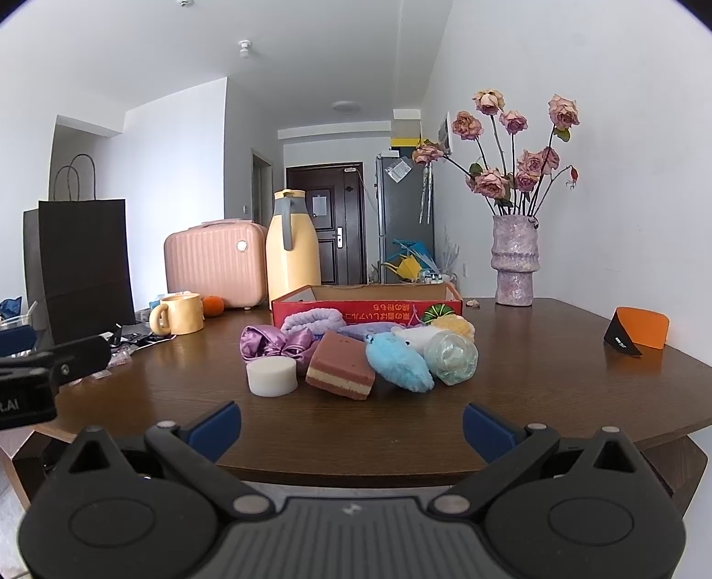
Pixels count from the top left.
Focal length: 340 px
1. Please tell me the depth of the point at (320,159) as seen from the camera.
It's roughly 5.028 m from the lens.
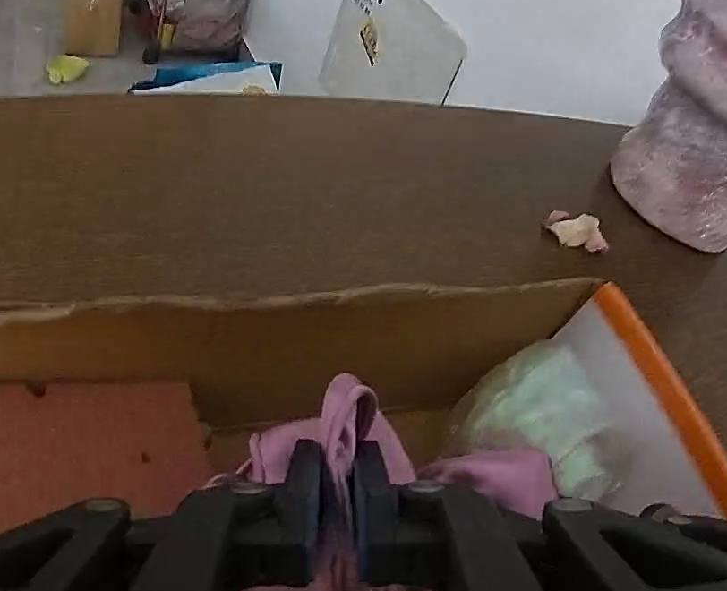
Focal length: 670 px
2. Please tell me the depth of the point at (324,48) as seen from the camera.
It's roughly 1.393 m from the lens.
